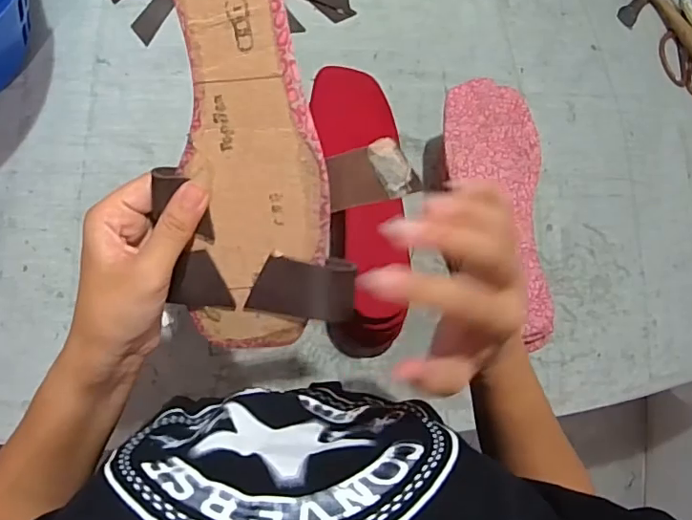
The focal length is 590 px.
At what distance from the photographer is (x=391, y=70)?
63.3 centimetres

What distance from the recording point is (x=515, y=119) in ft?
1.807

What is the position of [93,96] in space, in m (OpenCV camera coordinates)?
(-0.262, -0.169, 0.556)

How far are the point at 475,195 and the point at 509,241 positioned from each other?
0.090ft

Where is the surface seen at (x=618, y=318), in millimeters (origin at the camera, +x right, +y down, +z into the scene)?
(317, 76, 625)

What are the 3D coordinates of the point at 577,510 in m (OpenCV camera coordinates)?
(0.118, 0.123, 0.254)

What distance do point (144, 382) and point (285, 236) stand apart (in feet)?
1.020

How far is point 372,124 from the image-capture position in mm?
542

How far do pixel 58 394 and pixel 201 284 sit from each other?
0.099 metres

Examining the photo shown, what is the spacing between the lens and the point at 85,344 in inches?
10.68

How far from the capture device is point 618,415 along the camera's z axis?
136.7cm

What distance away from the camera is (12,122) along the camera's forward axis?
52.7 centimetres

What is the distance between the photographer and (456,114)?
1.762 ft

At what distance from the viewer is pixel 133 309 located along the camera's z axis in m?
0.269

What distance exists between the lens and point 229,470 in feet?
0.839
